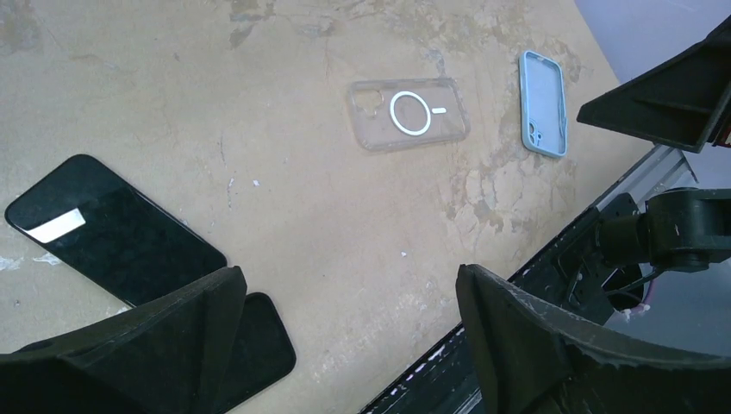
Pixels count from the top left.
(1) Estimate, in the real 3D scene, the distance from the surface at (667, 297) to the surface at (518, 131).
Solution: ~0.343 meters
(2) depth from camera for the surface at (667, 297)
Solution: ~0.547 meters
(3) Which one is deeper in the image, the surface at (603, 249) or the surface at (223, 236)?
Solution: the surface at (603, 249)
